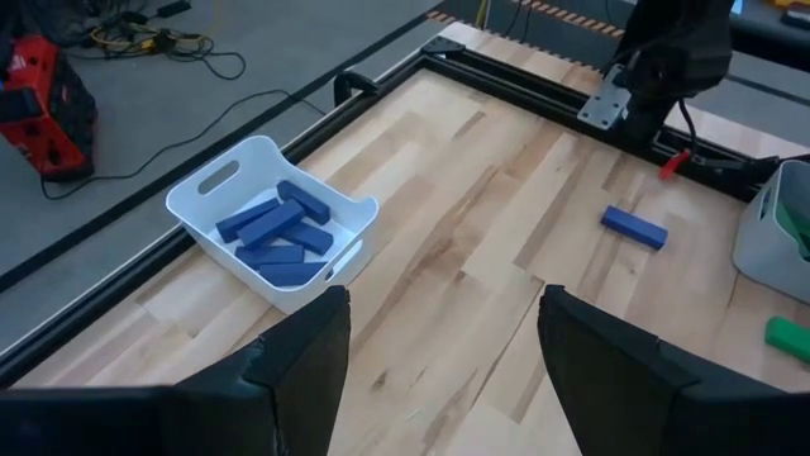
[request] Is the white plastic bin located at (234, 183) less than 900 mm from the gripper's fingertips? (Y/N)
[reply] Y
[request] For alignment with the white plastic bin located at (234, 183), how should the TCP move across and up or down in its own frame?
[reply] left: 217 mm, down: 55 mm
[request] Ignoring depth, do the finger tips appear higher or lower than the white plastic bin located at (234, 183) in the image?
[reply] lower
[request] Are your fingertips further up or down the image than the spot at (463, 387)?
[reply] up
